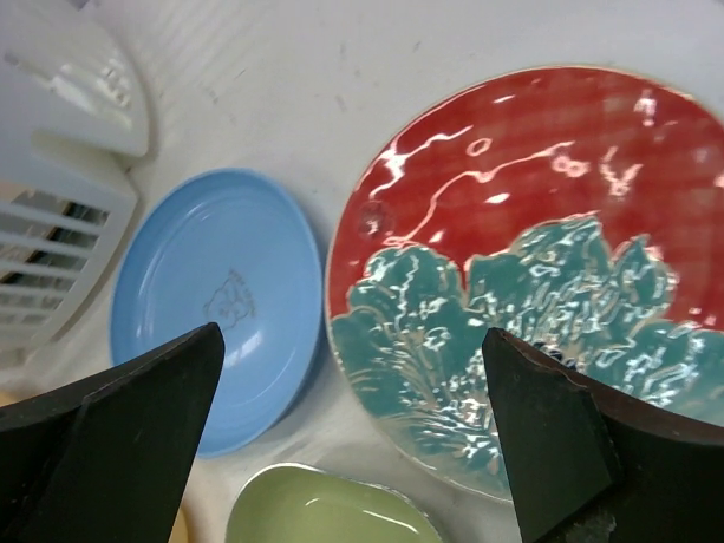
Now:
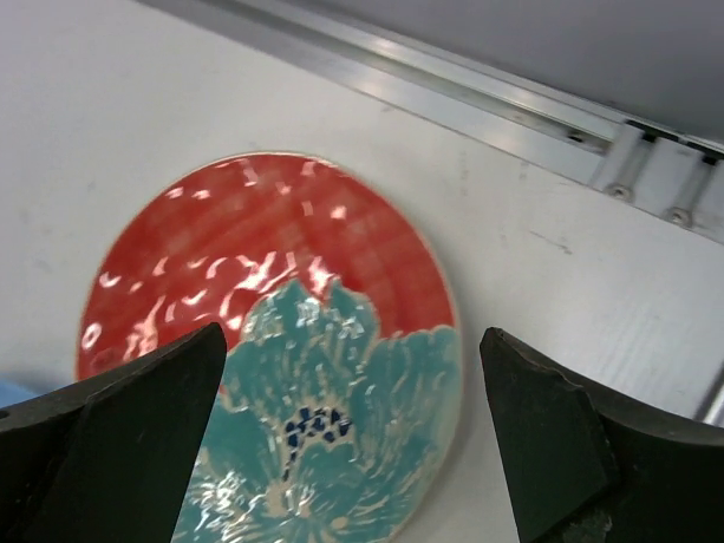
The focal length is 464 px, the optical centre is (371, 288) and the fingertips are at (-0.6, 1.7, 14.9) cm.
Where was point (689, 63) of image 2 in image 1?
out of view
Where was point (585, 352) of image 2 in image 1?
out of view
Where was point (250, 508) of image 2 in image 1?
[448, 405]
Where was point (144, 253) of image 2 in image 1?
[454, 129]
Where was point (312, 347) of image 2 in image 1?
[579, 292]
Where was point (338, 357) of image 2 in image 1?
[603, 314]
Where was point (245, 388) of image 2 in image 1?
[487, 296]
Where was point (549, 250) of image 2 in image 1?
out of view
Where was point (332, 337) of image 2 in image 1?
[607, 292]
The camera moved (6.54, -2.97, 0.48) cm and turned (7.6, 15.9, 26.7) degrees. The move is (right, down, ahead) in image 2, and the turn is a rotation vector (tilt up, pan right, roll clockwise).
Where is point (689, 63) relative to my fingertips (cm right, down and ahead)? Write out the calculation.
Same point in image 1: out of view, so can't triangulate
Depth by eye ~ 20.8 cm
Right of the camera ~ 14.5 cm
Down from the camera ~ -10.2 cm
Offset = (right, down, depth) - fingertips = (14.5, -10.2, 20.8) - (-0.6, 1.7, 14.9) = (15.1, -11.9, 5.9) cm
Between the fingers? no
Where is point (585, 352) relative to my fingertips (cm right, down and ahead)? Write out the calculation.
Same point in image 1: out of view, so can't triangulate
Depth by eye ~ 21.7 cm
Right of the camera = (x - centre x) * depth / focal length = (585 - 371) * 21.7 / 464 = 10.0 cm
Down from the camera = (y - centre y) * depth / focal length = (352 - 288) * 21.7 / 464 = 3.0 cm
Offset = (right, down, depth) - fingertips = (10.0, 3.0, 21.7) - (-0.6, 1.7, 14.9) = (10.6, 1.3, 6.8) cm
Between the fingers? no
